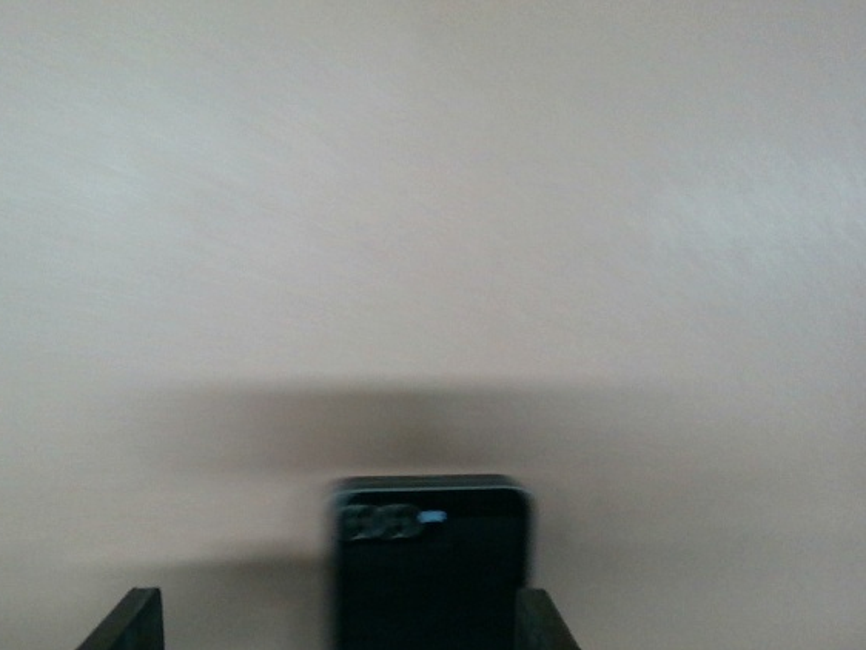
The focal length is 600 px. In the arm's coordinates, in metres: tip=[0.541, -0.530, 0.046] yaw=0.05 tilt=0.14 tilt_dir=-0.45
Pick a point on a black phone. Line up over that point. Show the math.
Black phone: pixel (429, 561)
Spot straight below the gripper: (333, 551)
Offset right in the image ~ 0.032 m
Offset up in the image ~ -0.006 m
Image right, in the arm's axes = (cos(yaw), sin(yaw)) = (cos(0.05), sin(0.05)) = (0.999, 0.050)
Image up, in the arm's axes = (-sin(yaw), cos(yaw)) = (-0.050, 0.999)
Move = offset right * image right + offset up * image up = 0.032 * (0.999, 0.050) + (-0.006) * (-0.050, 0.999) = (0.032, -0.004) m
New position = tip + move = (0.541, -0.530) + (0.032, -0.004) = (0.573, -0.534) m
Length of the move = sqrt(0.032**2 + (-0.004)**2) = 0.032 m
Lined up before moving (within 0.02 m)? 0.032 >= 0.02, so no
